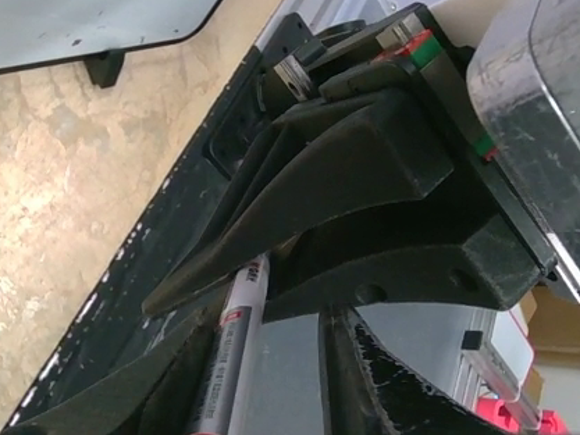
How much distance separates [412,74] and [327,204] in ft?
0.131

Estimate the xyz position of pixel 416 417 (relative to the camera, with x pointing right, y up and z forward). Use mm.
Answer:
(16, -26, 77)

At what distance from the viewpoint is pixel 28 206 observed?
390 mm

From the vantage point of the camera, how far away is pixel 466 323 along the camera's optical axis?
0.861m

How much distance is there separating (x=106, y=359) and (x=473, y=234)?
0.350 m

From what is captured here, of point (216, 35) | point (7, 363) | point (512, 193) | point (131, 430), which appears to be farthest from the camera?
point (216, 35)

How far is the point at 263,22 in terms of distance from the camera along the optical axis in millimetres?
581

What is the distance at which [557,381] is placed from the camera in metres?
2.601

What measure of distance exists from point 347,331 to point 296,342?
469mm

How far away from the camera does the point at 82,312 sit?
0.412m

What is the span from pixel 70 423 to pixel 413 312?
0.703 metres

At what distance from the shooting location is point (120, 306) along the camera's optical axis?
43.3cm

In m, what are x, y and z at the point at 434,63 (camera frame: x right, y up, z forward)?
(0.030, 0.032, 0.122)

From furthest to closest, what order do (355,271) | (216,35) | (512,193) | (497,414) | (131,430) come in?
(497,414) → (216,35) → (355,271) → (512,193) → (131,430)

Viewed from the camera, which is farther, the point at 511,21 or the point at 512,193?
the point at 512,193

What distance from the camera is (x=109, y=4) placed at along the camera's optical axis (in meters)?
0.367

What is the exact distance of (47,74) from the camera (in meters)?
0.407

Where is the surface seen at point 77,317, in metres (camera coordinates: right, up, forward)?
(-0.144, -0.068, 0.410)

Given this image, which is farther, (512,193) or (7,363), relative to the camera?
(7,363)

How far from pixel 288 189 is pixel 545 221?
0.079 metres

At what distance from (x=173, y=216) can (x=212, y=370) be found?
37.5 cm

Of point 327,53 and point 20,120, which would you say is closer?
point 327,53

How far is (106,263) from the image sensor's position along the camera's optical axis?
1.410 feet
